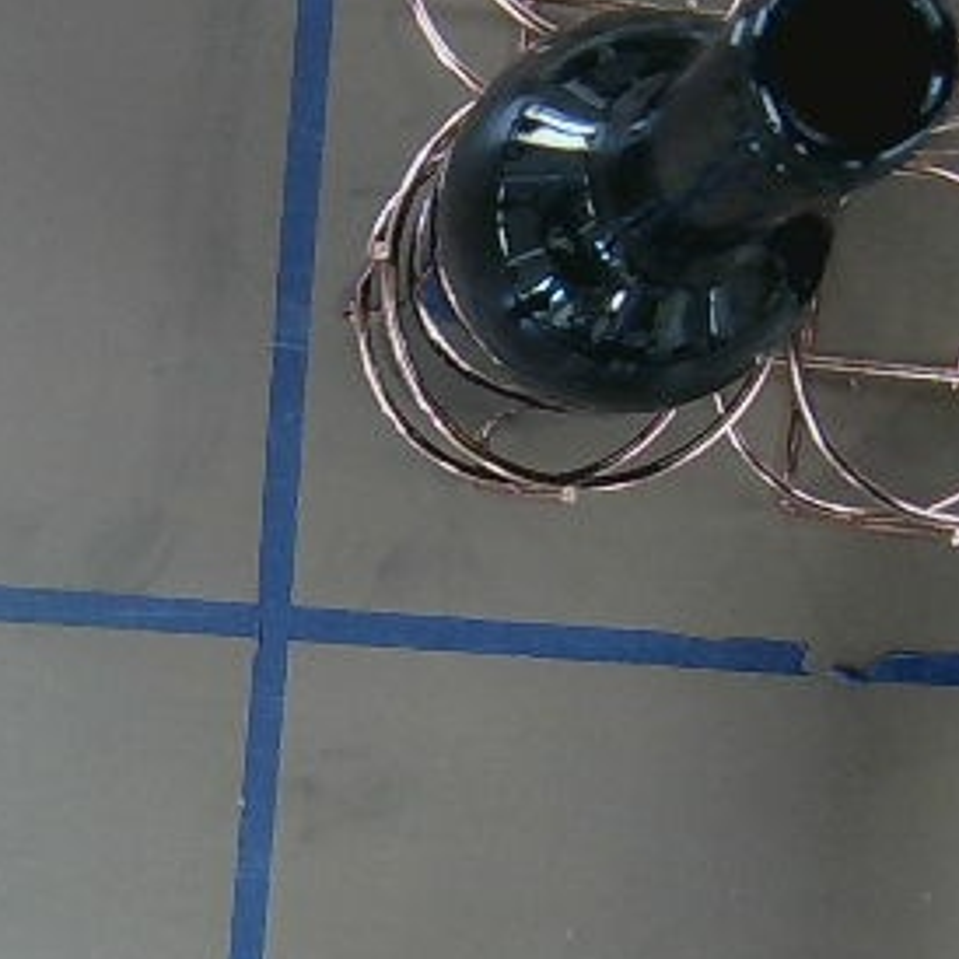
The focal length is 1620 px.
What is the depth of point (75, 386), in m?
0.449
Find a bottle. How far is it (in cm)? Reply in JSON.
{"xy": [645, 187], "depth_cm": 25.1}
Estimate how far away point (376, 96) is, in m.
0.439
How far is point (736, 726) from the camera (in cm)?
46.8
